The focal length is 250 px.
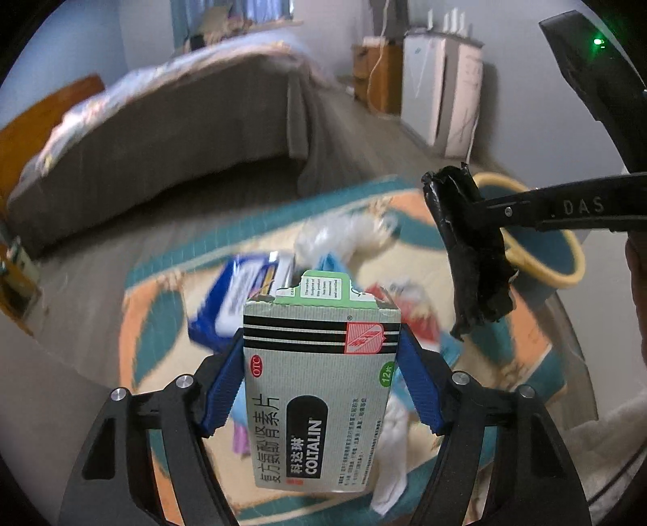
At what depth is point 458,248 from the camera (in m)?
0.139

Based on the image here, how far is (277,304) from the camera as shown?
0.325ft

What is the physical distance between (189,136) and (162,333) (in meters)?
0.650

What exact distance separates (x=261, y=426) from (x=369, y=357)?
6.5 cm

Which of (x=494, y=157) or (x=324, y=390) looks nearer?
(x=324, y=390)

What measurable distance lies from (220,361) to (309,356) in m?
0.037

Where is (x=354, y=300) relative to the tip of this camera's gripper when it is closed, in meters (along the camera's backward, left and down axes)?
(0.023, -0.013, -0.020)

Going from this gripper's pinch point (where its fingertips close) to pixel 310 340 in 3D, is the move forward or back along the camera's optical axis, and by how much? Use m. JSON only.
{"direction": "back", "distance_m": 0.029}

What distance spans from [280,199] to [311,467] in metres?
0.788

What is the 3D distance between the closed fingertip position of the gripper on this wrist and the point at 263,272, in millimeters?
136

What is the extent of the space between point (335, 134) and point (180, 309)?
1.169m

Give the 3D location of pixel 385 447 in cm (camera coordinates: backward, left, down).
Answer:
(-16.3, -5.1, 14.9)

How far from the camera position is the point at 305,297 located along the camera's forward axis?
0.344 feet

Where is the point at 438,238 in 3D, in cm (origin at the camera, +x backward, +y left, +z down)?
(-31.9, -15.8, -4.0)

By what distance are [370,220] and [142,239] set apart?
846 millimetres

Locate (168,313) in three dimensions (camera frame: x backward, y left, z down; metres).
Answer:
(-0.277, 0.204, 0.060)

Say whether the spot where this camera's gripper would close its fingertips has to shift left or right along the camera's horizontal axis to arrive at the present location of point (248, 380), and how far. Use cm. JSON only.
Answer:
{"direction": "left", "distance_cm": 3.3}

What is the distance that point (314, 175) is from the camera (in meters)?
0.761

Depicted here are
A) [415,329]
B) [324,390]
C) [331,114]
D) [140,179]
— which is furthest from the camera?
[331,114]

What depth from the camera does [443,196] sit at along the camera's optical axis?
0.488 ft

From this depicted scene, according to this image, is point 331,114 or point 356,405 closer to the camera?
point 356,405

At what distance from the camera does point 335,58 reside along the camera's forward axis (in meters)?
2.221

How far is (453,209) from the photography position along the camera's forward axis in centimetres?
14.4

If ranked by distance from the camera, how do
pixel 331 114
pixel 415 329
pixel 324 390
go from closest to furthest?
pixel 324 390
pixel 415 329
pixel 331 114

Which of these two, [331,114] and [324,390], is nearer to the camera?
[324,390]

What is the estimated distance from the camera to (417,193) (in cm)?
38.9

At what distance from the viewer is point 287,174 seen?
0.906m
